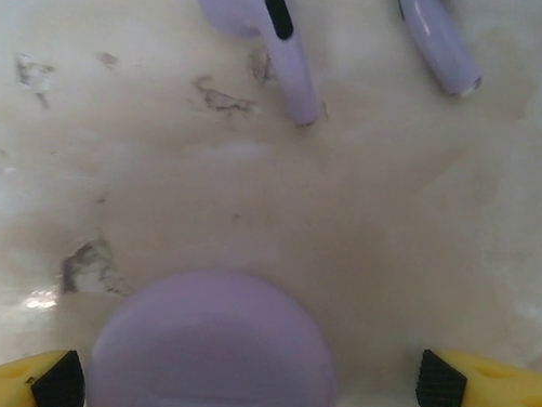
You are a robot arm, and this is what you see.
Determine whether the spot at pixel (328, 82) is positioned at a distance of less than 4 cm from the camera. (yes/no)
no
What's the length of the vector from the spot at pixel (274, 279) to the spot at pixel (37, 346)?
I get 5.7 cm.
I want to know how far the spot at pixel (312, 133) is from the camera.
I'd say 8.4 cm.
distance from camera to the spot at pixel (274, 279)?
Looks like 9.0 cm.
What distance separates the spot at pixel (328, 82) from the spot at pixel (312, 133)?
Looks like 1.0 cm.
At what distance from the camera does the spot at pixel (308, 271) appear?
The spot at pixel (308, 271) sits about 8.9 cm away.
Along the viewing direction, how far away is the spot at pixel (139, 147)?
Estimated at 8.5 cm.
Does the gap between the lens and the spot at pixel (37, 346) exceed 20 cm? (yes/no)
no
